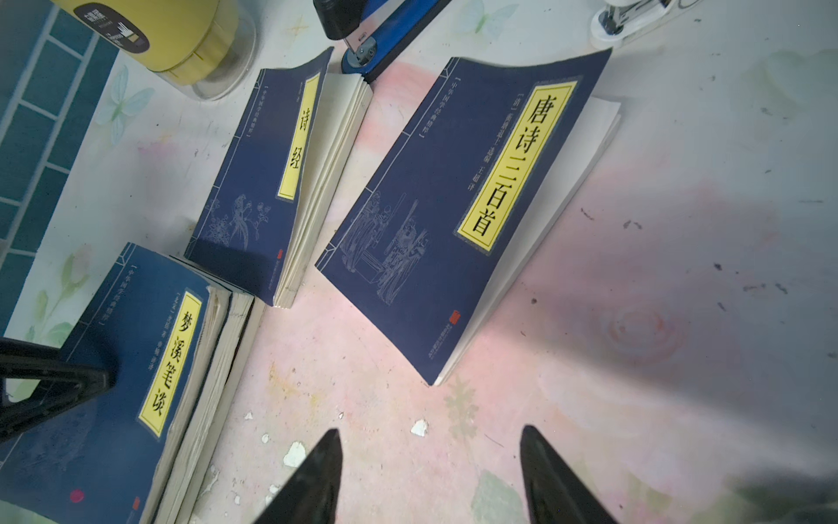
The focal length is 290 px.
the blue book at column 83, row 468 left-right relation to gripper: Left.
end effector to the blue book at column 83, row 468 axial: 6.7 cm.
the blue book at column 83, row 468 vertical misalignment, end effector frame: 13.2 cm down.
